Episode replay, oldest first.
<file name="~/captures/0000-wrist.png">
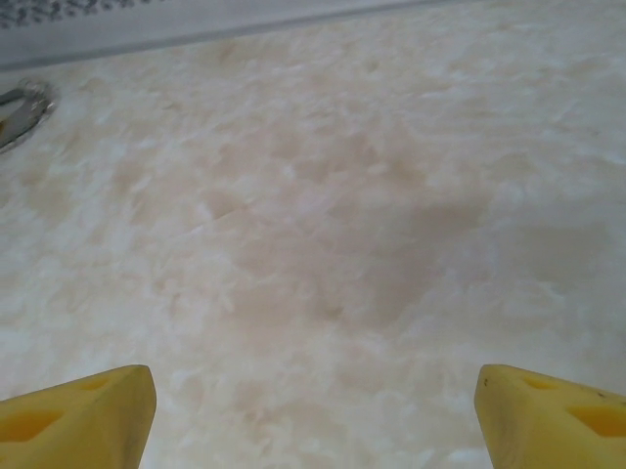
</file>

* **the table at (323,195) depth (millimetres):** 331
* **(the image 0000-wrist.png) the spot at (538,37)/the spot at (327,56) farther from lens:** spot at (327,56)
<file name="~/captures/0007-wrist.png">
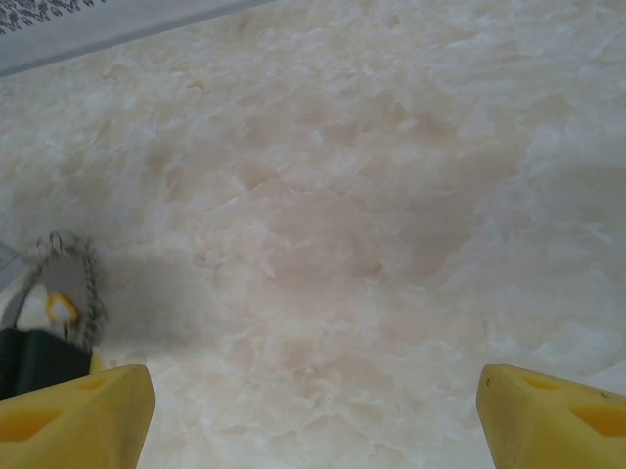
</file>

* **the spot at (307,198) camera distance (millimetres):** 328
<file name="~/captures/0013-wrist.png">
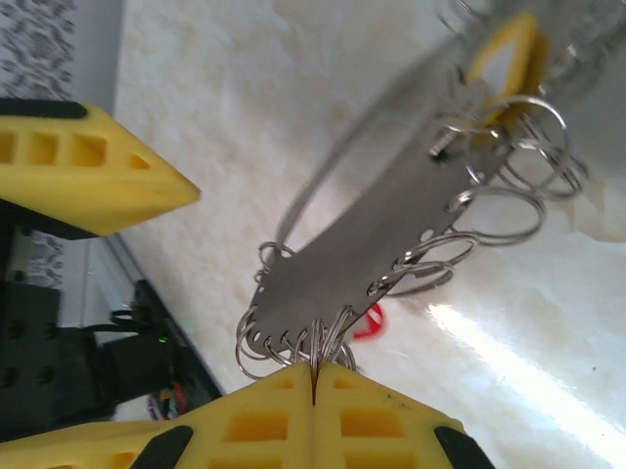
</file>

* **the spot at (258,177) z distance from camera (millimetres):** 285
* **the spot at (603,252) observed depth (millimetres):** 141
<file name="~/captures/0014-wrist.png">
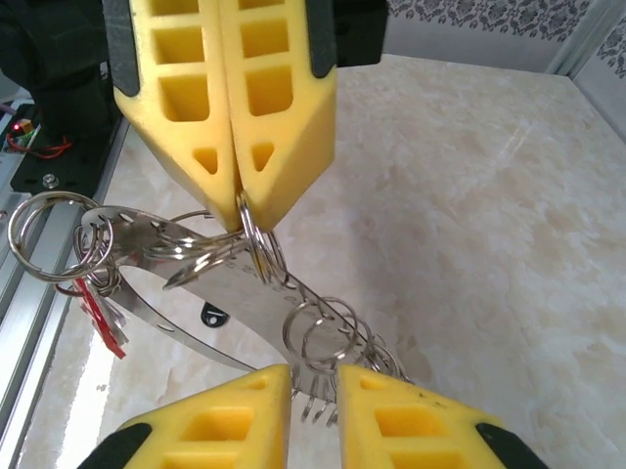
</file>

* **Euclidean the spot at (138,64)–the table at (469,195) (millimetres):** 434
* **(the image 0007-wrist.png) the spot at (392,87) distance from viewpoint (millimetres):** 347
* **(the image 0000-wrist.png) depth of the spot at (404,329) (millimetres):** 263
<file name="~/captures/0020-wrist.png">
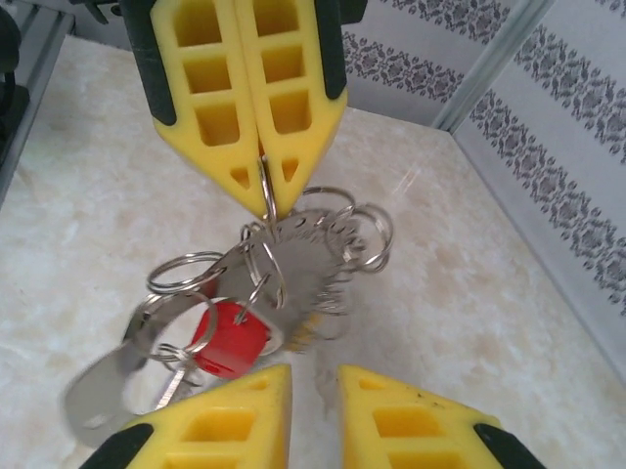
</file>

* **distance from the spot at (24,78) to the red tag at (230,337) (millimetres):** 492
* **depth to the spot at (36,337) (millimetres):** 279
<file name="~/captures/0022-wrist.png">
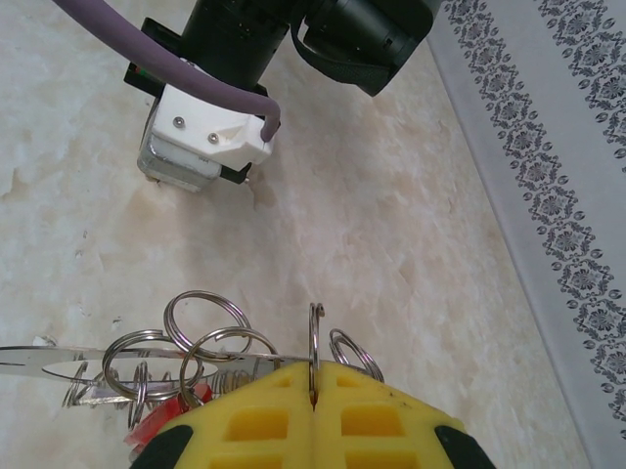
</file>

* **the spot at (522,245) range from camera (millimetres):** 622
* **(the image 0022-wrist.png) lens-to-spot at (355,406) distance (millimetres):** 71
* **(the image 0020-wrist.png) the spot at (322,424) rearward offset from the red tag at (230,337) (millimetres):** 189
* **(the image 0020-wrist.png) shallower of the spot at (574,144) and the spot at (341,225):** spot at (341,225)
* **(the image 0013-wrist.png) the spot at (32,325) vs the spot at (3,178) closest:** spot at (3,178)
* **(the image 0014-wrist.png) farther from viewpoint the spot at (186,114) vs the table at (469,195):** table at (469,195)
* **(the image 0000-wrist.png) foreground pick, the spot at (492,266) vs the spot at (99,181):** spot at (492,266)
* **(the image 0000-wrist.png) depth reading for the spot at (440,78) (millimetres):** 363
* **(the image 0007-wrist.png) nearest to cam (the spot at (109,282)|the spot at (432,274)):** spot at (432,274)
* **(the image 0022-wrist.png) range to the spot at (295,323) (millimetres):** 341
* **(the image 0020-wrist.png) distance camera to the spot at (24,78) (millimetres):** 444
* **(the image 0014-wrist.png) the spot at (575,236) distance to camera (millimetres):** 442
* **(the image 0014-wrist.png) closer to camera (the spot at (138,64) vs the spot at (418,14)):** spot at (138,64)
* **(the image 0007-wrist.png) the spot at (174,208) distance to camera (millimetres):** 374
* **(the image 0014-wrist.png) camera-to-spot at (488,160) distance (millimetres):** 504
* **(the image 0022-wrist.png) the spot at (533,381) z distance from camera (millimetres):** 512
